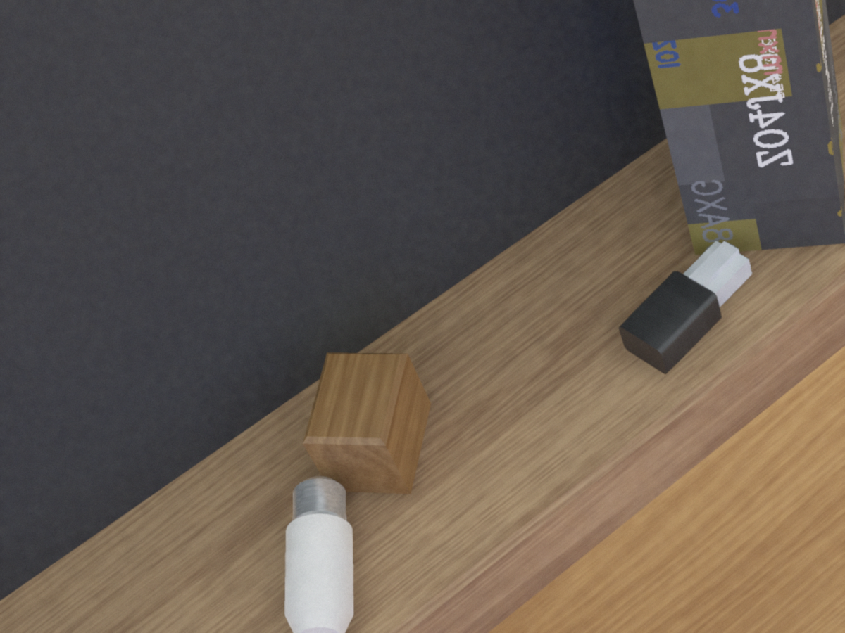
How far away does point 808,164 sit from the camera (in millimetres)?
482

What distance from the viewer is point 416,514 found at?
49.2 cm

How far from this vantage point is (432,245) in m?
0.520

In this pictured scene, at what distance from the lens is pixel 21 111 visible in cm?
41.7

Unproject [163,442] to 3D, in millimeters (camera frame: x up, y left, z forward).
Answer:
(-35, 71, 509)

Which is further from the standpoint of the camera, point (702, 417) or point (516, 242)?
point (516, 242)

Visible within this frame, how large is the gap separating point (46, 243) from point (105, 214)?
0.053 feet

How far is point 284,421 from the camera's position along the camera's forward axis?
52.2cm

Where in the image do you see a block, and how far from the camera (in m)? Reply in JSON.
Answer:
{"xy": [368, 422], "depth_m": 0.480}

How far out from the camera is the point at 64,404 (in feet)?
1.573

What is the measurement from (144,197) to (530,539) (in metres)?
0.133

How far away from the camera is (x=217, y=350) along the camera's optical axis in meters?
0.498

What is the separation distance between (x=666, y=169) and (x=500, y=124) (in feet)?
0.203

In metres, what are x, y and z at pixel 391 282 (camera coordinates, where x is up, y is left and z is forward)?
(0.010, 0.009, 0.520)

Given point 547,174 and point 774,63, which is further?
point 547,174

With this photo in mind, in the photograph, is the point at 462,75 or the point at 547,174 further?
the point at 547,174

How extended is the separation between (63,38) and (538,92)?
14.6 cm

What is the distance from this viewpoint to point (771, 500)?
1.248 meters
